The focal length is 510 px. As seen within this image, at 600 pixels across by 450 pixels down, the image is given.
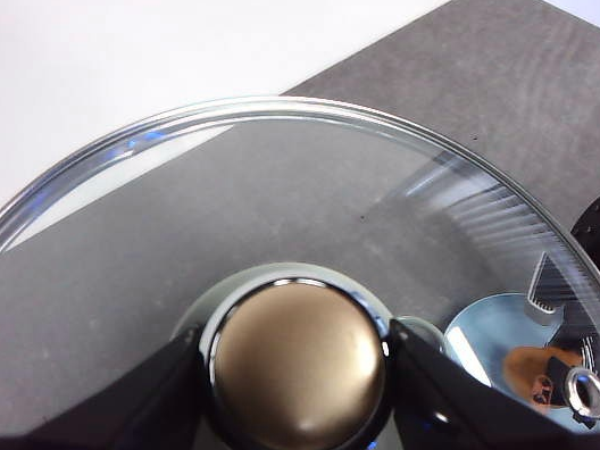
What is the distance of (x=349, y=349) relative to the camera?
0.105 metres

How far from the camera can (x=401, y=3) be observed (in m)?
0.961

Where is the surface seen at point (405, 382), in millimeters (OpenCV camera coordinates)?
(22, 33, 108)

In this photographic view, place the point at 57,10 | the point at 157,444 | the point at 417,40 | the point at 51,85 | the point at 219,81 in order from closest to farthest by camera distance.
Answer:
the point at 157,444 < the point at 57,10 < the point at 51,85 < the point at 219,81 < the point at 417,40

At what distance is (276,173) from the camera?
0.776m

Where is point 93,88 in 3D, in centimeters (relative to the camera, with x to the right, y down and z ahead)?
(-27.3, -18.1, 68.6)

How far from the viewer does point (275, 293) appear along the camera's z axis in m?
0.110

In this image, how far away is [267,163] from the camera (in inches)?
31.20

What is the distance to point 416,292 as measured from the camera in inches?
24.26

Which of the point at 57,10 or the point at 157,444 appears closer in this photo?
the point at 157,444

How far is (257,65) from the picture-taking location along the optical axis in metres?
0.834

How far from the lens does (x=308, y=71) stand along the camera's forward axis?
917 millimetres

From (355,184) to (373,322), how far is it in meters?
0.643

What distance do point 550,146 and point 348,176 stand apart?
1.009 feet

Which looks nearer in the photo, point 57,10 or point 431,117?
point 57,10

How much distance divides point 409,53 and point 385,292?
0.520 m

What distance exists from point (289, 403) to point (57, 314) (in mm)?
648
